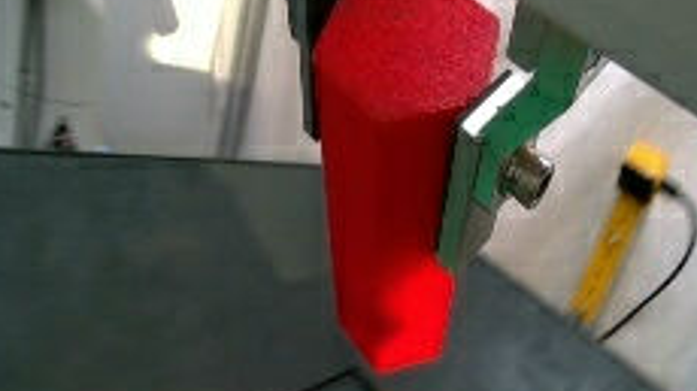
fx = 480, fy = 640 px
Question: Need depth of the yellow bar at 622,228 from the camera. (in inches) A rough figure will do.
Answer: The depth is 23in.

